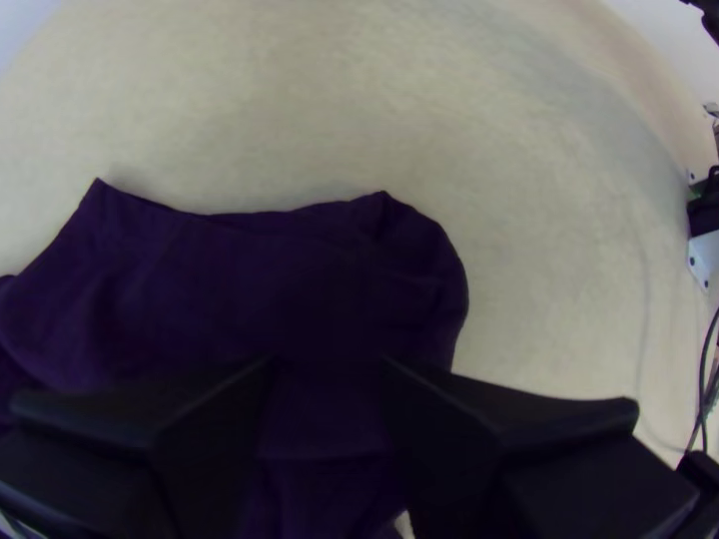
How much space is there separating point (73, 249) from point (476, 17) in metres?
0.317

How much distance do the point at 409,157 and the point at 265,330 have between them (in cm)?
11.5

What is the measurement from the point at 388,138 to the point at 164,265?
132 mm

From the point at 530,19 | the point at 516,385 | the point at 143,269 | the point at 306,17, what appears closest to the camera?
the point at 143,269

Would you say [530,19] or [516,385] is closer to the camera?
[516,385]

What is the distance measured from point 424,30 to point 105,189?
0.738ft

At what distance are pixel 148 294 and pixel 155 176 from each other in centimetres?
6.6

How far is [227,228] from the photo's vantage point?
0.150 m

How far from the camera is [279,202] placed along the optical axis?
16.4 cm

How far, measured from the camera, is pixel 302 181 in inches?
6.58

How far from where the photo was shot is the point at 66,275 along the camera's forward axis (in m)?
0.140

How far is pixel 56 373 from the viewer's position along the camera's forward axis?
131 millimetres

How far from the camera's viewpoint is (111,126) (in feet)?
0.525

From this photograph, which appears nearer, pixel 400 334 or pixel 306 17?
pixel 400 334

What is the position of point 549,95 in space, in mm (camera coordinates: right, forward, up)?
(140, 198, 125)

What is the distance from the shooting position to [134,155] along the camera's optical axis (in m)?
0.159

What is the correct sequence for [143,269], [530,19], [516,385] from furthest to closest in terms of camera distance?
[530,19] > [516,385] > [143,269]

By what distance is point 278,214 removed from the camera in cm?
15.7

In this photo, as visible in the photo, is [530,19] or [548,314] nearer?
[548,314]

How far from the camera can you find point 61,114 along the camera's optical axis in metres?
0.157

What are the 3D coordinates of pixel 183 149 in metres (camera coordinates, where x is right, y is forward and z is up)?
(-0.095, 0.163, 0.067)

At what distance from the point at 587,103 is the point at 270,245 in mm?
258

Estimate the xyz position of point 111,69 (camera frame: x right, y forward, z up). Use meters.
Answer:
(-0.171, 0.166, 0.146)
